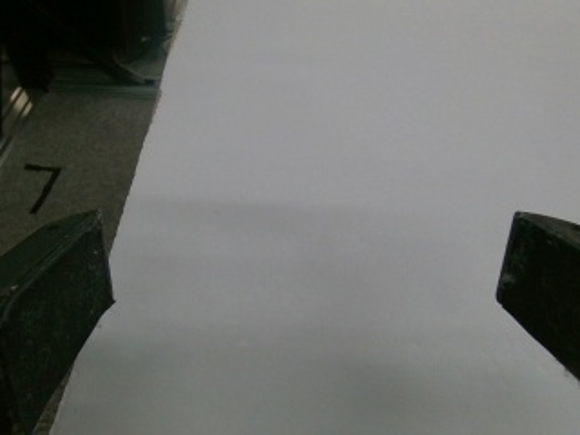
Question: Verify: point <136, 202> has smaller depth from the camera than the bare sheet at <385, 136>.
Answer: yes

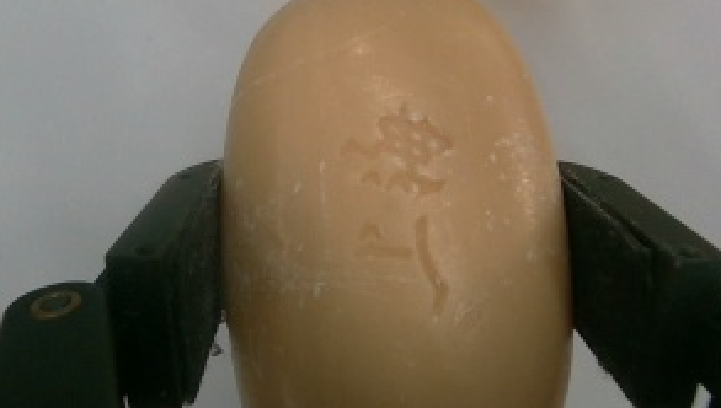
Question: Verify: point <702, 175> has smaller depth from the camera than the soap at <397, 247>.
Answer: no

